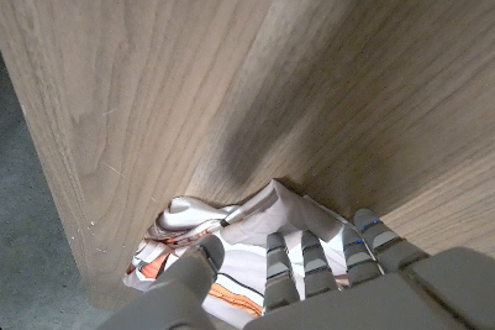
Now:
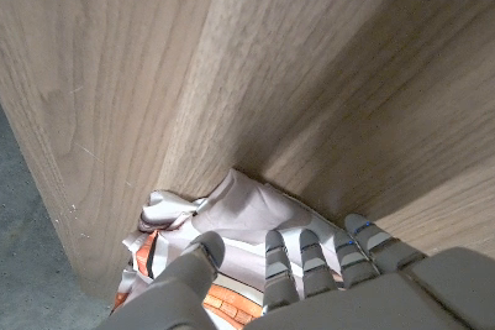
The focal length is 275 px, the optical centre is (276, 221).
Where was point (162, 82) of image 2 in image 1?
[201, 101]
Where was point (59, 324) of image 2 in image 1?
out of view
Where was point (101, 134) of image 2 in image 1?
[131, 152]
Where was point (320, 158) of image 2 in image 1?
[355, 167]
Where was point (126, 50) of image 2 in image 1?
[167, 72]
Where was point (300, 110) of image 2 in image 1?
[340, 123]
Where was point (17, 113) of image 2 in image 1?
[45, 136]
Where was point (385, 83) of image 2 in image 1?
[430, 94]
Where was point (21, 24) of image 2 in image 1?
[61, 51]
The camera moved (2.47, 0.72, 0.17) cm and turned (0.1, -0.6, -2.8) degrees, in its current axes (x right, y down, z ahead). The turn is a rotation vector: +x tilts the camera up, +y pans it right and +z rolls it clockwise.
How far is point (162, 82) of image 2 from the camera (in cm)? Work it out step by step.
Match in image 1: (201, 101)
Lens distortion: small, but non-square pixels can throw off triangulation
Estimated depth ≈ 14.6 cm
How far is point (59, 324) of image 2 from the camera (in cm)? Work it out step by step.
Match in image 1: out of view, so can't triangulate
Estimated depth ≈ 80.8 cm
